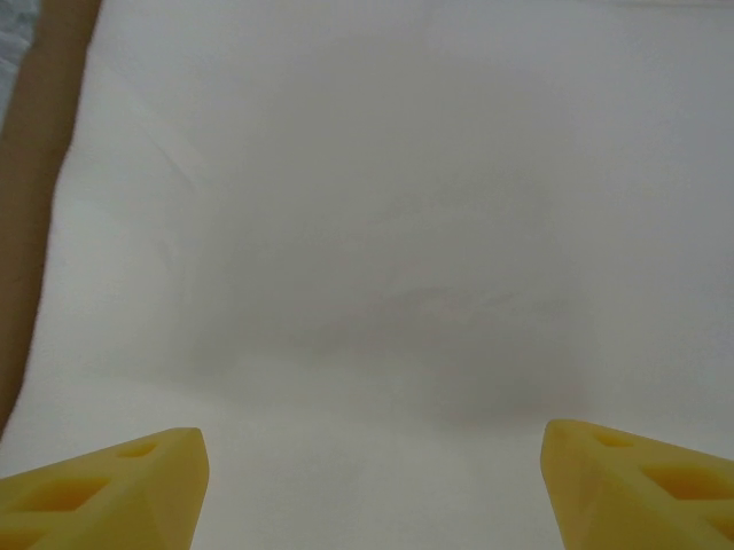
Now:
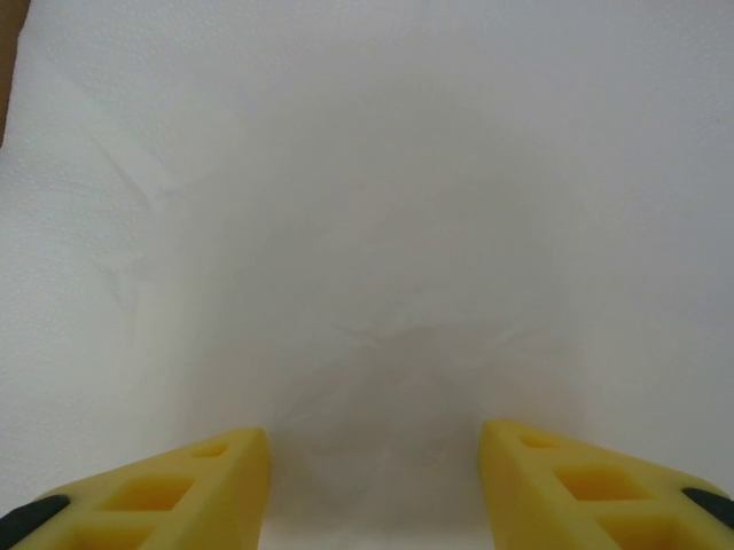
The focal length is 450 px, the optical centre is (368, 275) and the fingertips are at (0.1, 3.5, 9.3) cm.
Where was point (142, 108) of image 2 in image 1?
[188, 109]
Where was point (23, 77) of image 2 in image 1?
[90, 84]
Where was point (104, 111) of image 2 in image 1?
[157, 112]
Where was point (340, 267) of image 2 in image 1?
[353, 245]
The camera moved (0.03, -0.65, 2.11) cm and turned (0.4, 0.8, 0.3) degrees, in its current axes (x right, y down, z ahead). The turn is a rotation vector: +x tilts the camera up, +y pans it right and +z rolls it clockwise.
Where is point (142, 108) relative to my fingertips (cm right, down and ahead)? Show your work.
Same point in image 1: (188, 109)
Lens distortion: small
With the camera's turn undone = (188, 109) rotated by (-0.4, -0.8, -0.3) degrees = (180, 113)
Parallax in x = 180 - 142 = 38 px
Pixels from centre = 180 - 368 = -188 px
Depth = (focal length × move right - pixels from centre × move ahead) / parallax = (450 × 0.03 - (-188) × 2.11) / 38 = (13.5 - (-396.68)) / 38 = 410.18 / 38 = 10.8 cm
Right of the camera = (x - centre x) × depth / focal length = (142 - 368) × 10.8 / 450 = -5.4 cm
Down from the camera = (y - centre y) × depth / focal length = (108 - 275) × 10.8 / 450 = -4.0 cm
From the fingertips = (right, down, depth) - fingertips = (-5.4, -4.0, 10.8) - (0.1, 3.5, 9.3) = (-5.5, -7.5, 1.5) cm
Is that point where the fingertips would close? no
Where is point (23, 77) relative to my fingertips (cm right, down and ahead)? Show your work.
Same point in image 1: (90, 84)
Lens distortion: small
With the camera's turn undone = (90, 84) rotated by (-0.4, -0.8, -0.3) degrees = (81, 88)
Parallax in x = 81 - 23 = 58 px
Pixels from centre = 81 - 368 = -287 px
Depth = (focal length × move right - pixels from centre × move ahead) / parallax = (450 × 0.03 - (-287) × 2.11) / 58 = (13.5 - (-605.57)) / 58 = 619.07 / 58 = 10.7 cm
Right of the camera = (x - centre x) × depth / focal length = (23 - 368) × 10.7 / 450 = -8.2 cm
Down from the camera = (y - centre y) × depth / focal length = (77 - 275) × 10.7 / 450 = -4.7 cm
From the fingertips = (right, down, depth) - fingertips = (-8.2, -4.7, 10.7) - (0.1, 3.5, 9.3) = (-8.3, -8.2, 1.4) cm
Is that point where the fingertips would close? no
